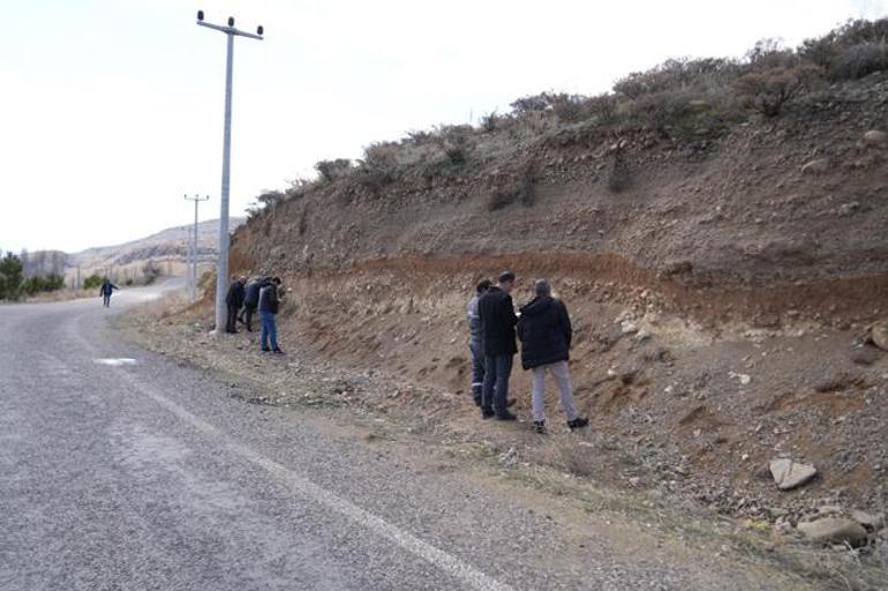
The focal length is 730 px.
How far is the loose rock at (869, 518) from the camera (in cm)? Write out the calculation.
Edge pixels: (851, 516), (884, 523)
True size ≈ 26.8 cm
Size in the image = sqrt((884 - 851)^2 + (523 - 516)^2) = 34 px
Distance = focal length * true size / size in the image = 730 * 26.8 / 34 = 575.4 cm
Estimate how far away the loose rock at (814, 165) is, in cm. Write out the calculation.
Edge pixels: (800, 169), (829, 163)
True size ≈ 36.3 cm
Size in the image = sqrt((829 - 800)^2 + (169 - 163)^2) = 30 px
Distance = focal length * true size / size in the image = 730 * 36.3 / 30 = 883.3 cm
